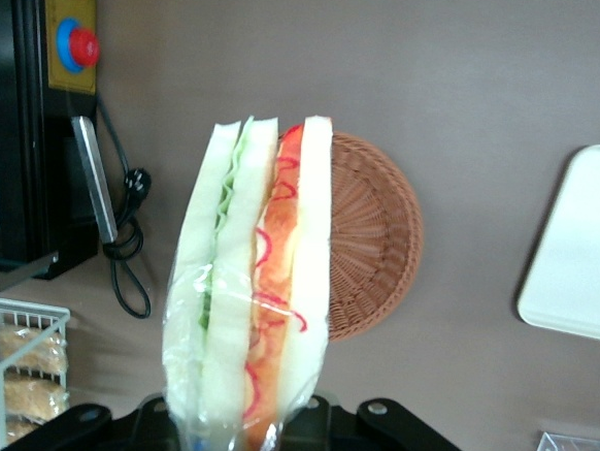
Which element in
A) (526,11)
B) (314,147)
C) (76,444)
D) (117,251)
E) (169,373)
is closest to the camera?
(76,444)

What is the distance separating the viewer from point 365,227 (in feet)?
1.833

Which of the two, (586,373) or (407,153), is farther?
(586,373)

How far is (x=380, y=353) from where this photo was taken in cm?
62.3

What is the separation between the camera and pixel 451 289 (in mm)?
592

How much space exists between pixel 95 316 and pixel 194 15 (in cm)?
46.9

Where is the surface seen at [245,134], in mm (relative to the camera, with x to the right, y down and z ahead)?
(-23, -39, 173)

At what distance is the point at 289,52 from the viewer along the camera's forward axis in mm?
523

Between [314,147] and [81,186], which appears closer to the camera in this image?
[314,147]

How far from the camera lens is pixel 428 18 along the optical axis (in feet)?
1.661

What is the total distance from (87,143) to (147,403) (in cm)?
42.1

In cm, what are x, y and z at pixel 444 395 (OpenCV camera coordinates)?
(23.3, 27.4, 63.5)

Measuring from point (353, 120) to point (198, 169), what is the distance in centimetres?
22.4

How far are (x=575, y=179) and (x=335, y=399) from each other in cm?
48.1

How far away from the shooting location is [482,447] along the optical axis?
65.5cm

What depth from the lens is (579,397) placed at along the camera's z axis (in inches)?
24.57

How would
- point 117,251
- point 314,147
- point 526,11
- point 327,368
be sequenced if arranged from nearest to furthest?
point 314,147 → point 526,11 → point 117,251 → point 327,368

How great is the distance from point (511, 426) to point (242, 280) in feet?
2.311

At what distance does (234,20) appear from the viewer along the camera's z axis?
1.696ft

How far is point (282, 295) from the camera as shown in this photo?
0.408 feet

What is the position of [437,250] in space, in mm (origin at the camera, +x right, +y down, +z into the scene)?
(199, 36, 578)

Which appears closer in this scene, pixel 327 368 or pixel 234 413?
pixel 234 413

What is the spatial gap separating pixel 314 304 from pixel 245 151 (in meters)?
0.075
